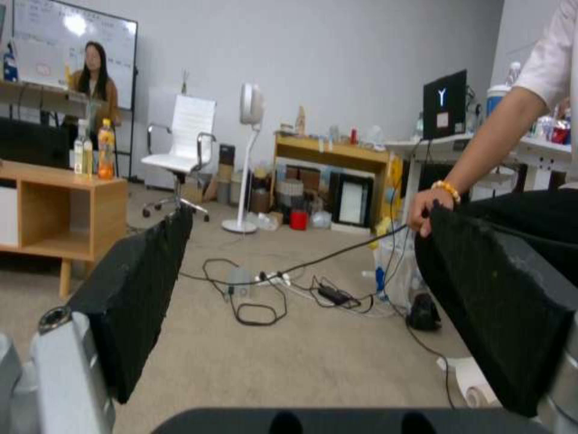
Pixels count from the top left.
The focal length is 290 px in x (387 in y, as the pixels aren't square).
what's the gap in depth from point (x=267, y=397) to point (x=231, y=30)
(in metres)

3.20 meters.

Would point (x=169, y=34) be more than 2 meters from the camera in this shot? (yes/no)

Yes.

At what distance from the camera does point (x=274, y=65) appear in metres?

4.25 meters.

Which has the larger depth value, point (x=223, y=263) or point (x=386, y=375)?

Point (x=223, y=263).

